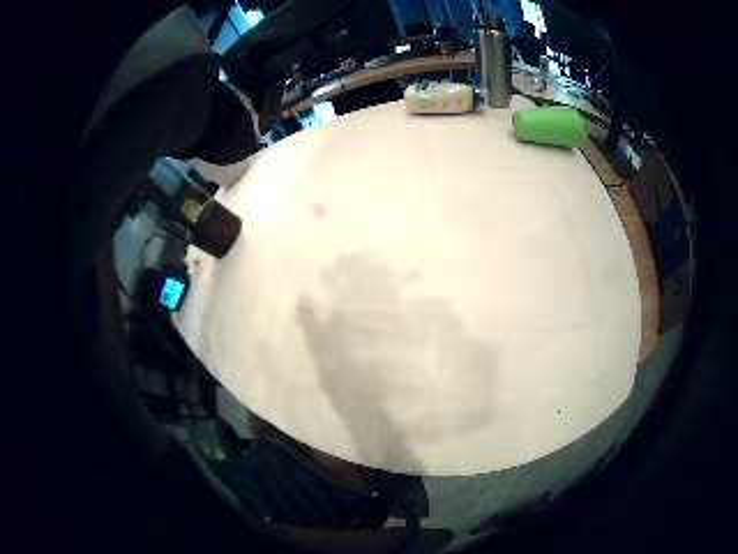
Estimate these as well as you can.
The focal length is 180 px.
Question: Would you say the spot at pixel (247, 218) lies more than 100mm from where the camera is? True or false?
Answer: True

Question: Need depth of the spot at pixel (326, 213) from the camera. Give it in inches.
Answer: 10

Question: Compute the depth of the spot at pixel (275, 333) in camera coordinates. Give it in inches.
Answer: 8

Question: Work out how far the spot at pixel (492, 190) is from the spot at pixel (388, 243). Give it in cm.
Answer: 15

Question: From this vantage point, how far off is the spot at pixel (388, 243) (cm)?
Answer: 20

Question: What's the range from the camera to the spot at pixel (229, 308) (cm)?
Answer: 24

